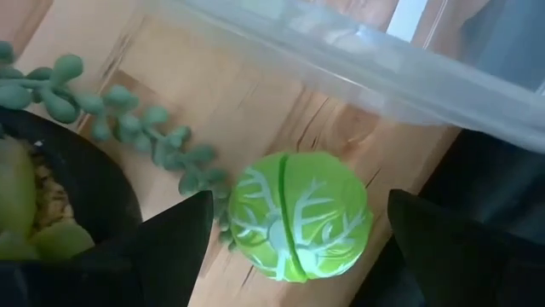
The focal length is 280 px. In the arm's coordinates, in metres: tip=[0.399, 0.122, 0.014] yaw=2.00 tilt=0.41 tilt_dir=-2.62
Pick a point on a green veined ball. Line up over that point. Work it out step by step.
Green veined ball: pixel (297, 217)
Where the gripper would land: (305, 200)
Error right in the picture ≈ -0.003 m
Error up in the picture ≈ -0.003 m
Picture right, in the arm's axes = (cos(yaw), sin(yaw)) = (cos(2.00), sin(2.00)) = (-0.416, 0.909)
Picture up, in the arm's axes = (-sin(yaw), cos(yaw)) = (-0.909, -0.416)
Move = error right × picture right + error up × picture up = -0.003 × (-0.416, 0.909) + (-0.003) × (-0.909, -0.416) = (0.004, -0.001) m
New position = tip + move = (0.399, 0.122) + (0.004, -0.001) = (0.403, 0.121) m
Length of the move = √(0.004² + (-0.001)²) = 0.004 m
Already lined up (within 0.02 m)? 0.004 < 0.02, so yes
